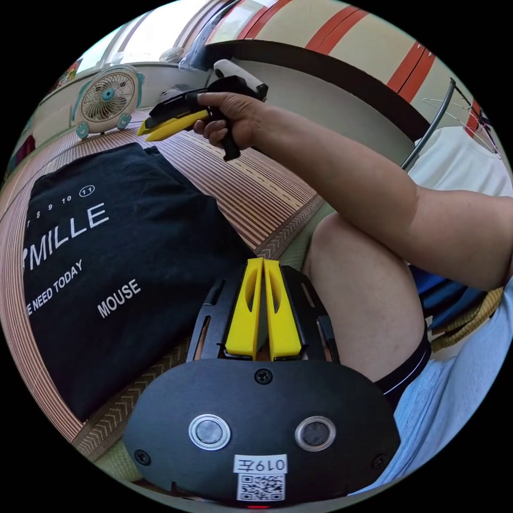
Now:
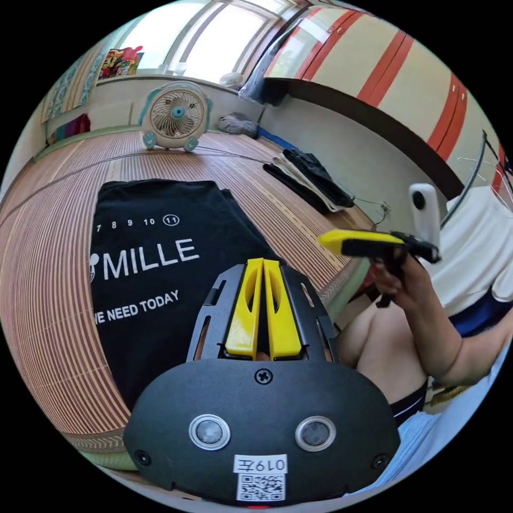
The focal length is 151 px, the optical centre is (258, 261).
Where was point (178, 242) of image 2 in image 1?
[89, 210]
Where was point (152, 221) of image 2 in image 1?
[68, 198]
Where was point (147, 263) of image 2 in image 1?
[59, 240]
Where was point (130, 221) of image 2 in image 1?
[50, 205]
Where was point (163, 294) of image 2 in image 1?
[70, 268]
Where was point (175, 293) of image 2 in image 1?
[79, 263]
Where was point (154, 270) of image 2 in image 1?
[64, 244]
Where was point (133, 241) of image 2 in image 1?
[51, 224]
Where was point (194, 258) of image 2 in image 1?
[103, 222]
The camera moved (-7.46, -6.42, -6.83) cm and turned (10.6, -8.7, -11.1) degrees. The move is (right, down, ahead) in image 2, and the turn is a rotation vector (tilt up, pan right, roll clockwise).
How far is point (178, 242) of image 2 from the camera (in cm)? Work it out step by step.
Same point in image 1: (89, 210)
Lens distortion: too large to triangulate
Depth ~ 26.2 cm
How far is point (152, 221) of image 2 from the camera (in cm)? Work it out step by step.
Same point in image 1: (68, 198)
Lens distortion: too large to triangulate
Depth ~ 25.4 cm
